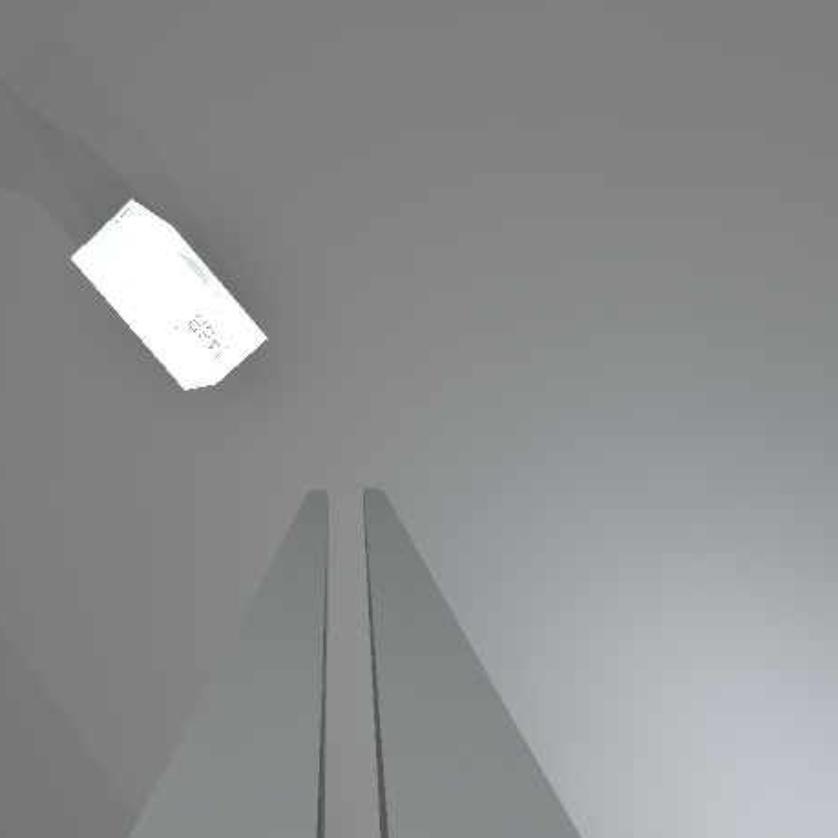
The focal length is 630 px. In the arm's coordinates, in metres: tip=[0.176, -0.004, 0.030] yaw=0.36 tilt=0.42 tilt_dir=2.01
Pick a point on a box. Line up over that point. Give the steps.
Box: at (168, 296)
Spot straight below the gripper: (355, 433)
Offset right in the picture ~ -0.064 m
Offset up in the picture ~ 0.056 m
Picture right, in the arm's axes = (cos(yaw), sin(yaw)) = (cos(0.36), sin(0.36)) = (0.936, 0.352)
Picture up, in the arm's axes = (-sin(yaw), cos(yaw)) = (-0.352, 0.936)
Move = offset right * picture right + offset up * picture up = -0.064 * (0.936, 0.352) + 0.056 * (-0.352, 0.936) = (-0.080, 0.030) m
Target = tip + move = (0.176, -0.004) + (-0.080, 0.030) = (0.096, 0.026) m
Length of the move = sqrt((-0.080)**2 + 0.030**2) = 0.085 m
Lined up already (within 0.02 m)? 0.085 >= 0.02, so no
